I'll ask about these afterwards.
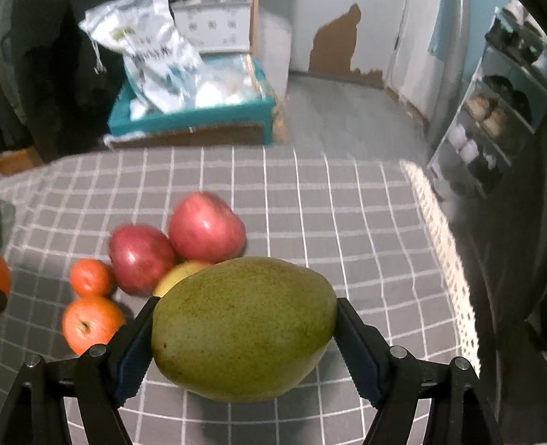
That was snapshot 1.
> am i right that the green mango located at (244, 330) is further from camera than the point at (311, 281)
nope
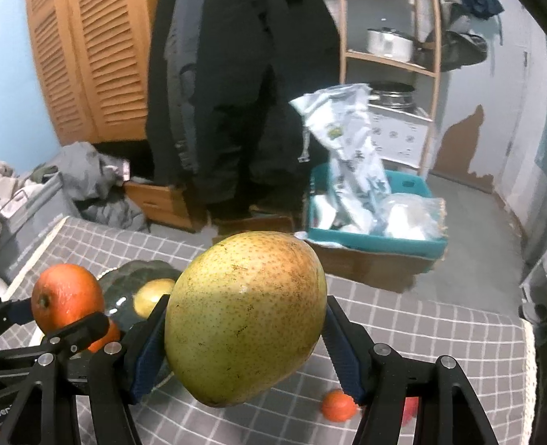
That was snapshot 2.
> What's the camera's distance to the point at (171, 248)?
roughly 442 mm
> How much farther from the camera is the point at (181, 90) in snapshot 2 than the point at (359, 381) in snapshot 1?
433 mm
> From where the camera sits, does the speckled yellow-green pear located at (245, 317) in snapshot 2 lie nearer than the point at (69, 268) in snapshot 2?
yep
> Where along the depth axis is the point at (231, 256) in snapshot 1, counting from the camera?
roughly 221 mm
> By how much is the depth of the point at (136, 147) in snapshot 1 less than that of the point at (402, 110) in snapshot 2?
224 mm
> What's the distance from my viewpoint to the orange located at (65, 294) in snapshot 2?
roughly 110 mm
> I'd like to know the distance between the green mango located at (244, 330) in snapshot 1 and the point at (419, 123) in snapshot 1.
roughly 1664 mm
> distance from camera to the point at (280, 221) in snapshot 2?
roughly 834 mm
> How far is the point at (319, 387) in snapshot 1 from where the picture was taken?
roughly 187 mm
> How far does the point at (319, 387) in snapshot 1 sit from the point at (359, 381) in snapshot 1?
roughly 148 mm
